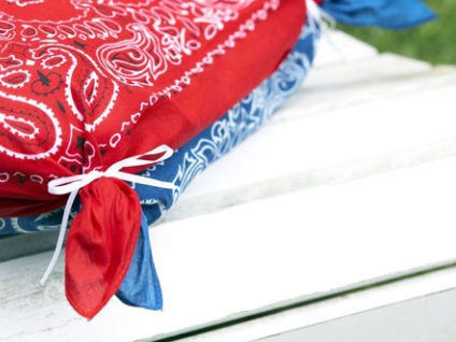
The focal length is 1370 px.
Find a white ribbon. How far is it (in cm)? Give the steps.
Pixel: (95, 174)
Endpoints: (40, 281), (165, 144)
Size in the image = sqrt((165 - 40)**2 + (281 - 144)**2) = 185 px
Actual size ~ 12.5 cm
Distance from the camera = focal length * actual size / size in the image = 1370 * 12.5 / 185 = 92.6 cm
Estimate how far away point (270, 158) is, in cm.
115.5
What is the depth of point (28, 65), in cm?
96.1
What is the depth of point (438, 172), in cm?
112.9
